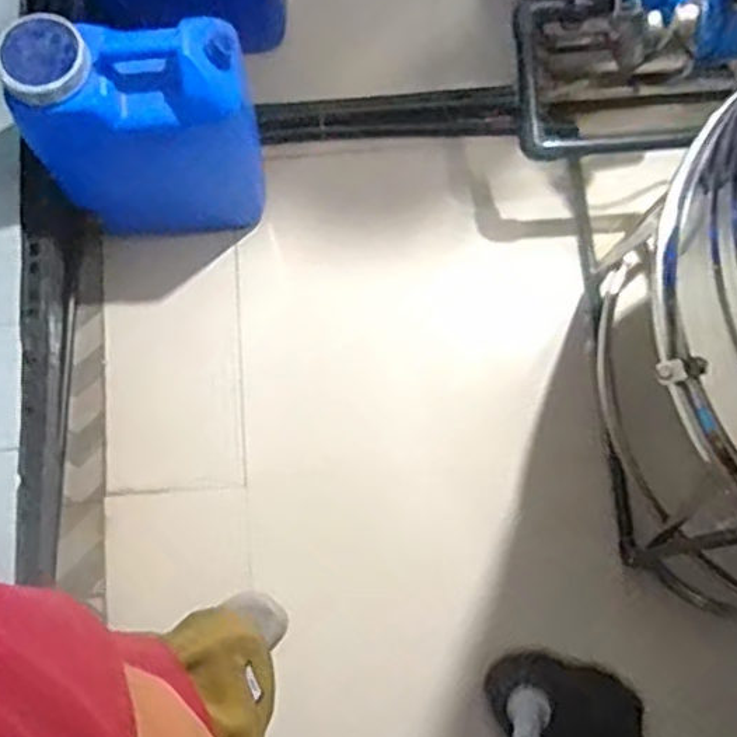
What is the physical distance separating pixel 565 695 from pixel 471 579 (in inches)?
9.14

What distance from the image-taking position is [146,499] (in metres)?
1.42

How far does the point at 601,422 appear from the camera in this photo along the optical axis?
1446 mm

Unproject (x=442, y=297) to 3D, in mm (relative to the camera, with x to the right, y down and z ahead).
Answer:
(136, -130, 1568)

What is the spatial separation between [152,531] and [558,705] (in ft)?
2.37

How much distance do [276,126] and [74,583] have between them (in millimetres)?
877

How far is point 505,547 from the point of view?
1.44m

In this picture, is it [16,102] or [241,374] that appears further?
[241,374]

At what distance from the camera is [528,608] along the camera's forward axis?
1.39 metres

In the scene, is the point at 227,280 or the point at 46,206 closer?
the point at 46,206

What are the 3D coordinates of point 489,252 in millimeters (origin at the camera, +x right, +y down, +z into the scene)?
(222, -211, 1561)

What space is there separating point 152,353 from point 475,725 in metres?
0.84

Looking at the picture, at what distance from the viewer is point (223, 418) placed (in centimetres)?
149.3

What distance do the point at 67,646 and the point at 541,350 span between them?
1300 millimetres

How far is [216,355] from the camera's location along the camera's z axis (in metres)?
1.51

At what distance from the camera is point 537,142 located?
4.392 ft

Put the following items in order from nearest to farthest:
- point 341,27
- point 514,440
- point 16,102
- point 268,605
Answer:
1. point 16,102
2. point 268,605
3. point 514,440
4. point 341,27

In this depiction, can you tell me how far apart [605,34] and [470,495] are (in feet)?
2.67

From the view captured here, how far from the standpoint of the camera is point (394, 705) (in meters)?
1.37

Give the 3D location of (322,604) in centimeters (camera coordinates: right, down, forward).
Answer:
(-7.8, 40.4, 142.3)

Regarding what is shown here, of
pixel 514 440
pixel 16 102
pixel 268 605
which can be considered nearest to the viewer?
pixel 16 102

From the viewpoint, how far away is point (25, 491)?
1229 mm

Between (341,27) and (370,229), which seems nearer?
(370,229)
